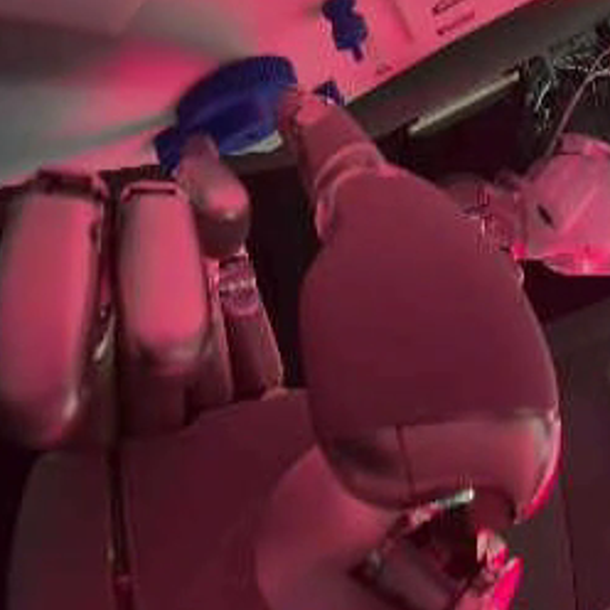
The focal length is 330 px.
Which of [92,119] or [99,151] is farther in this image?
[99,151]

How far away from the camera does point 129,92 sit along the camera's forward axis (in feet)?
0.34

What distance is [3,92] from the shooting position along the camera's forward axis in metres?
0.06

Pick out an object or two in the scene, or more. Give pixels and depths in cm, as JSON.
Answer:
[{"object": "gear", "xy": [229, 97], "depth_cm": 12.1}]

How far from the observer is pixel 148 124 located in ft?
0.45

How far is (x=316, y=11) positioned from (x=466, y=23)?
115mm

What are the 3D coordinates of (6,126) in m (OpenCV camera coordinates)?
(-0.105, -0.043, 0.079)

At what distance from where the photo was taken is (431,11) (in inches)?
4.78

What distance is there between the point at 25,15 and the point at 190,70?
70mm

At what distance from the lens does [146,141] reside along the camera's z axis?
0.15m

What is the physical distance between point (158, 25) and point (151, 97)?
4.3 cm

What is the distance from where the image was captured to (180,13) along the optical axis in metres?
0.08

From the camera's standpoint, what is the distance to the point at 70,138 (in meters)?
0.11

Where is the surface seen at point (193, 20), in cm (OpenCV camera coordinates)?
(-3.5, -6.9, 8.2)

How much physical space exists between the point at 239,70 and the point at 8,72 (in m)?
0.09

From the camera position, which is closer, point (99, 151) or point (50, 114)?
point (50, 114)

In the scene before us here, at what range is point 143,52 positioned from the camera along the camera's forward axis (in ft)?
0.28
